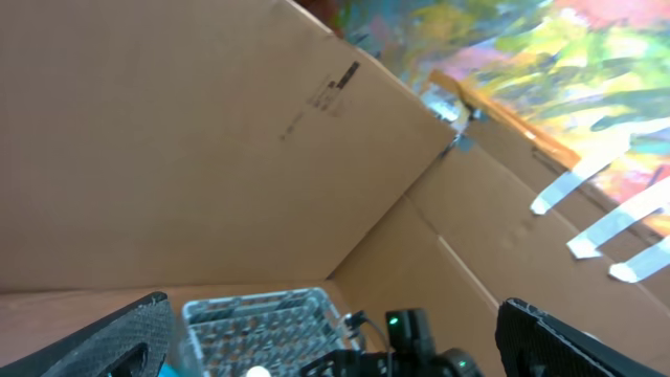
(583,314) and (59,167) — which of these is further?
(583,314)

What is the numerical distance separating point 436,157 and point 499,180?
8.62 inches

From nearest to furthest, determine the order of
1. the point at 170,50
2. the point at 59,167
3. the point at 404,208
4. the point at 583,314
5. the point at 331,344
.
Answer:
the point at 170,50 < the point at 59,167 < the point at 583,314 < the point at 331,344 < the point at 404,208

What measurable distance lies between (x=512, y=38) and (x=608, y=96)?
1.203 feet

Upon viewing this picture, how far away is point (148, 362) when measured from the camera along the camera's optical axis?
84 millimetres

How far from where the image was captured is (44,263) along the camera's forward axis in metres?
0.661

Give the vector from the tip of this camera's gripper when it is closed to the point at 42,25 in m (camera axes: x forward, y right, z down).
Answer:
(0.327, -0.367, -0.239)

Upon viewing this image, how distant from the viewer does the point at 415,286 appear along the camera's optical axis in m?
1.176

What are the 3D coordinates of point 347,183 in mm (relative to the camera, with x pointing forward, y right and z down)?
(996, 32, -16)

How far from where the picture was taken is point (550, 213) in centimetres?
96.5

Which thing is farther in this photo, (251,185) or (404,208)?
(404,208)

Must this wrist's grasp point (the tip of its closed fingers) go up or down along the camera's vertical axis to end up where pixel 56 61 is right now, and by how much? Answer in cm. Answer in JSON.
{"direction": "up", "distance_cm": 20.6}

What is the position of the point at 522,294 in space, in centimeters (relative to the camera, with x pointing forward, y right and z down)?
(97.0, 53.7, 30.3)

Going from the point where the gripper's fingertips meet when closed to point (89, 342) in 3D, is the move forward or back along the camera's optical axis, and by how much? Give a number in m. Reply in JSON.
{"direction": "back", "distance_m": 0.031}

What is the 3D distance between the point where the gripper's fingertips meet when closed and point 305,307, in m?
1.063

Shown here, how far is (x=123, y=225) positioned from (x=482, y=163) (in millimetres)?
1018

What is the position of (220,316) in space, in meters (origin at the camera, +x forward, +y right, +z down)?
(0.866, -0.296, 0.326)

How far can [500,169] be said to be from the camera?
1070 mm

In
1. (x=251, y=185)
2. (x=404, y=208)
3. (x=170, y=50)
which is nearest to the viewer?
(x=170, y=50)

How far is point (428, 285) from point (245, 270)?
60.4 centimetres

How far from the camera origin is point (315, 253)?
3.921ft

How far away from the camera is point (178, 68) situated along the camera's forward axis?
0.532 meters

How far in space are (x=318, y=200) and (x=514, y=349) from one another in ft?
2.948

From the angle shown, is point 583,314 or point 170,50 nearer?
point 170,50

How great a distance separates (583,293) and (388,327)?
632 mm

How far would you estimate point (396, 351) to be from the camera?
0.579 metres

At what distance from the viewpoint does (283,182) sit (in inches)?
33.38
